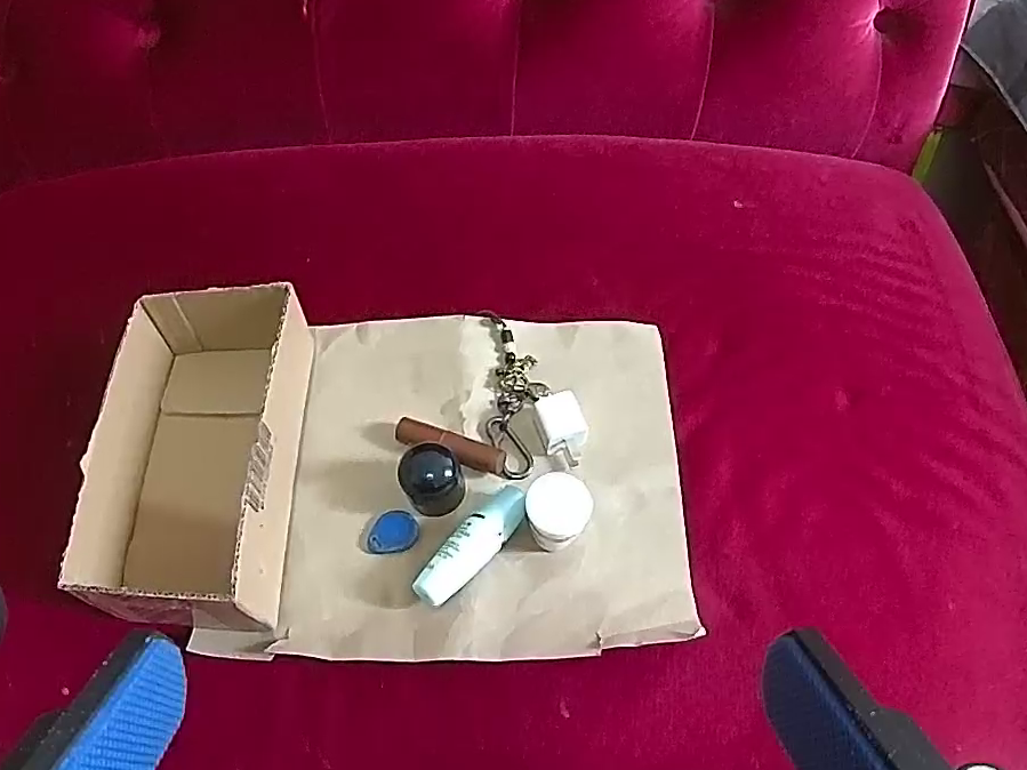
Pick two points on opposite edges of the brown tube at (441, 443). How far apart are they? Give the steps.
Physical span: about 7.3 cm
Endpoints: (395, 428), (501, 463)
Span in the image = sqrt((501 - 395)^2 + (463 - 428)^2) = 112 px
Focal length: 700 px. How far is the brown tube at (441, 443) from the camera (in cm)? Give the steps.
Depth = focal length * physical span / span in the image = 700 * 7.3 / 112 = 45.6 cm
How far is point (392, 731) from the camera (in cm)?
37.0
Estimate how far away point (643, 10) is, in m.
0.53
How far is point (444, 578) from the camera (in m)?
0.39
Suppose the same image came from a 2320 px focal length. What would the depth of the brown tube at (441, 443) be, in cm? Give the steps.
Depth = focal length * physical span / span in the image = 2320 * 7.3 / 112 = 151.2 cm
